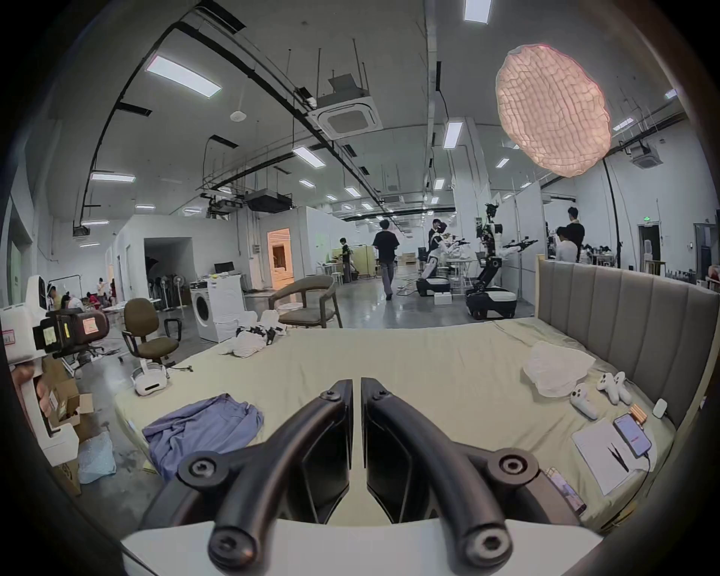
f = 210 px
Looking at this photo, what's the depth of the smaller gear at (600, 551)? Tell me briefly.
I don't see the smaller gear anywhere in the frame.
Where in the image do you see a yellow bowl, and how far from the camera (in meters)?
The camera can't see the yellow bowl from here.
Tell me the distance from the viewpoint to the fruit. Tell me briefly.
The camera can't see the fruit from here.
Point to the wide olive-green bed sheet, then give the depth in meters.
(429, 359), 0.81 m
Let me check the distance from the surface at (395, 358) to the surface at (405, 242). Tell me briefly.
It's about 7.56 m.
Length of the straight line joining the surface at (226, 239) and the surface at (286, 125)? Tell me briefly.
4.75 m
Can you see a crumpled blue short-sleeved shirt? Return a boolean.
True
